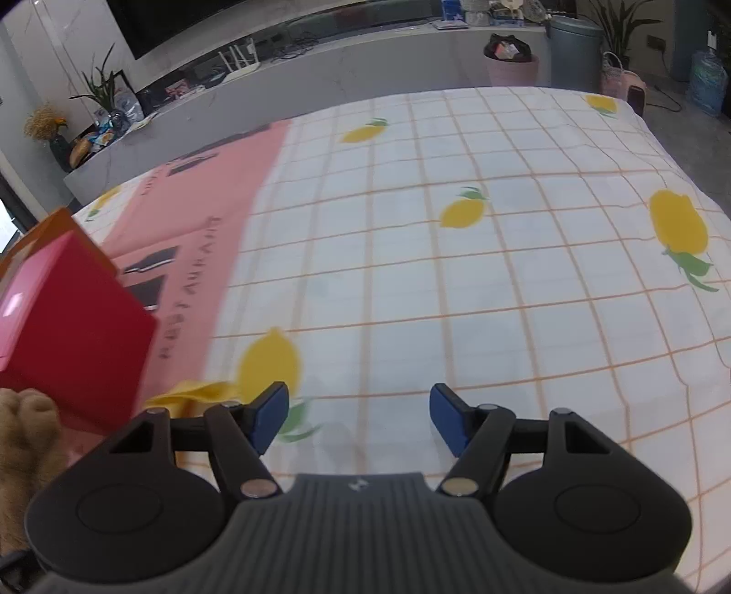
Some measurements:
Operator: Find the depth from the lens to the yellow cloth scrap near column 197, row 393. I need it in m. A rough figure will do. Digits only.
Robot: 0.20
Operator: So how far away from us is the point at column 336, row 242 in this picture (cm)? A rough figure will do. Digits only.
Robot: 26
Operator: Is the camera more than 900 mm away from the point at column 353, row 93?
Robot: yep
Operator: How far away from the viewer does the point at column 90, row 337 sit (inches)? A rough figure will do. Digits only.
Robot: 7
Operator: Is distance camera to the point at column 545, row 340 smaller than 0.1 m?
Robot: nope
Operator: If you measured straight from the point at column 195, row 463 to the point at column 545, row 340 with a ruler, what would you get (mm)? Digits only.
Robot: 221
